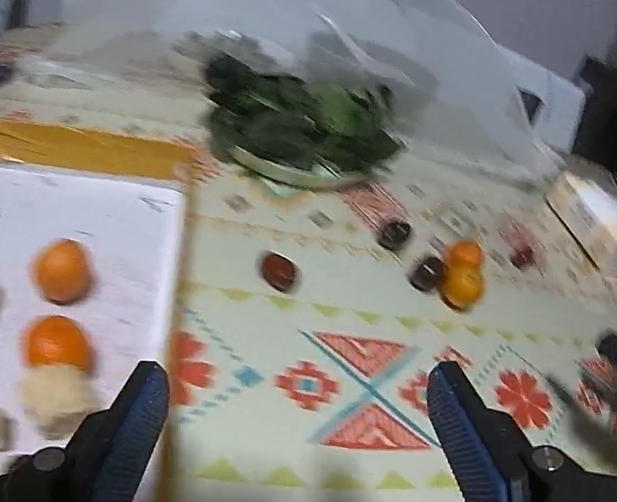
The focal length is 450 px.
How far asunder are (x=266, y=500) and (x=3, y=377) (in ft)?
0.483

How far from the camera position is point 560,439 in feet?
0.855

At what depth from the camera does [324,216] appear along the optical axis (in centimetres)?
37.6

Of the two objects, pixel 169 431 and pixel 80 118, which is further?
pixel 80 118

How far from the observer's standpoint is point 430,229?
412 mm

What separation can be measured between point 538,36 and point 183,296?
5.520ft

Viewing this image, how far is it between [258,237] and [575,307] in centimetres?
31.8

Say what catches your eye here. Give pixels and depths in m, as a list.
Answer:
- yellow-rimmed box (56, 143): 0.299 m

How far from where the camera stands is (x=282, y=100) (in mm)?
391

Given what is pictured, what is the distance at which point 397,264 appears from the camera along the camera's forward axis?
357 mm

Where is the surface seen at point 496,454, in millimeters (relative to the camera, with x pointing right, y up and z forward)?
(37, -40, 76)

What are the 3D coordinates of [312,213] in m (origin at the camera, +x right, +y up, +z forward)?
(0.003, 0.032, 0.375)

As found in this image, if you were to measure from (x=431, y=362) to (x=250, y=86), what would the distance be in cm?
29.0

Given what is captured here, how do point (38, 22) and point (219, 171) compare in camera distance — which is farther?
point (38, 22)

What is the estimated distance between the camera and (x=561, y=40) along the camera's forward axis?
138.8 centimetres

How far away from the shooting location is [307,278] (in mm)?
315

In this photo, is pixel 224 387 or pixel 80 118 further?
pixel 80 118

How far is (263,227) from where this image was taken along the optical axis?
1.128ft
